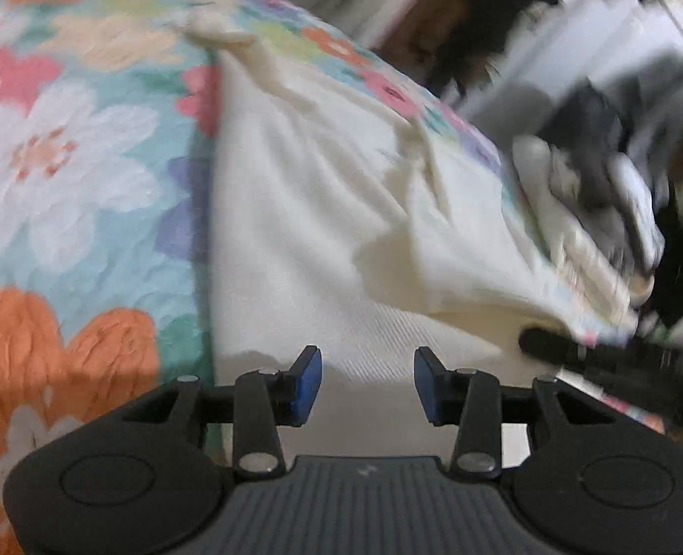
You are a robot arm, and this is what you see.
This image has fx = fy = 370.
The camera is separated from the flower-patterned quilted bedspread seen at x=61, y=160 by 0.179 m.
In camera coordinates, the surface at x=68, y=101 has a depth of 0.203 m.
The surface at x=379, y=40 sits 1.009 m from the camera.
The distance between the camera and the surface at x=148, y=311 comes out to 0.171 m.
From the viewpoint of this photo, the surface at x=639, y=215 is 0.510 m away.
